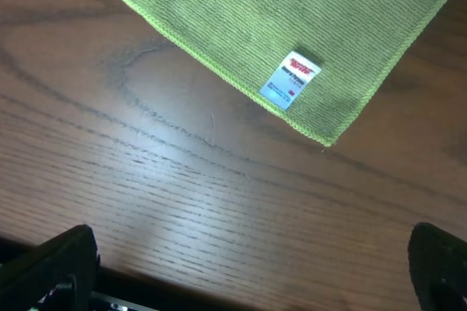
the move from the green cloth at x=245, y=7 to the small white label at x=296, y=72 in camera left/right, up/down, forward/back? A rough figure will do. 0.03 metres to the right, 0.04 metres down and 0.00 metres forward.
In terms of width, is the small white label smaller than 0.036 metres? Yes.
